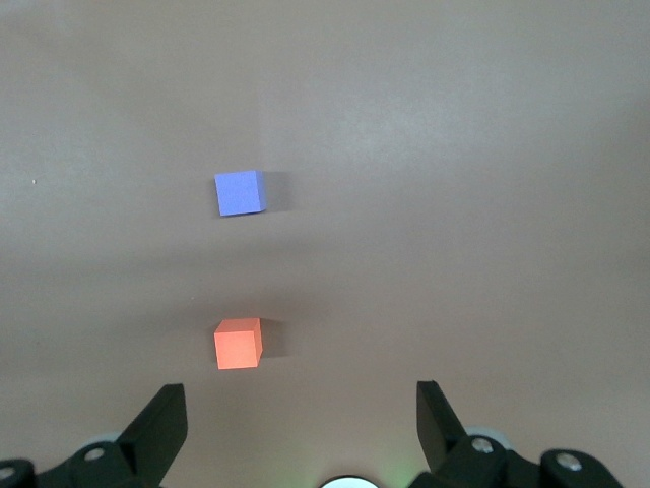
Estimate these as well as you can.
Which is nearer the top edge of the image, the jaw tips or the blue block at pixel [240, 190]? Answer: The blue block at pixel [240, 190].
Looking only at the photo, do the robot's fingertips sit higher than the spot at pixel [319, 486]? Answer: Yes.
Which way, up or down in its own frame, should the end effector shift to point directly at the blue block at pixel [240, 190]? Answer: Up.
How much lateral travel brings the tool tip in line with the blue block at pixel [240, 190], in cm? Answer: Left by 11.1cm.
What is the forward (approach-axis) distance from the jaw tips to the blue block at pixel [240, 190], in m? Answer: Roughly 0.419m.
